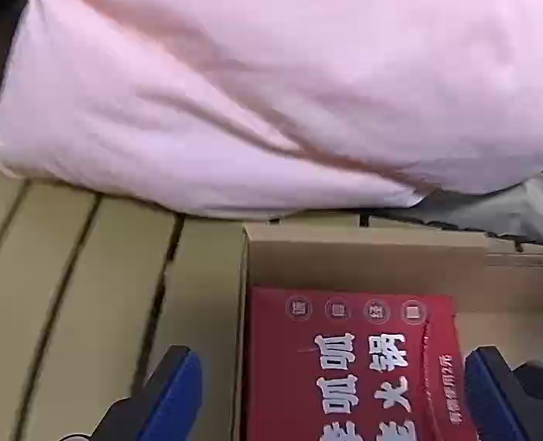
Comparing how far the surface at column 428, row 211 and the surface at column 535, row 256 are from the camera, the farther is the surface at column 428, row 211.
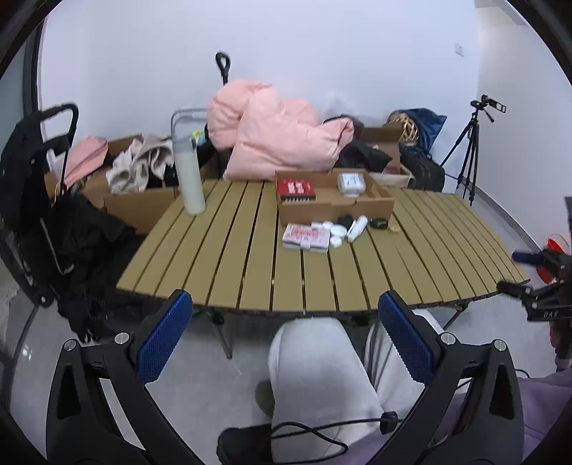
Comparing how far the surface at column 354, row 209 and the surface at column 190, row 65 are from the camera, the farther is the surface at column 190, row 65.
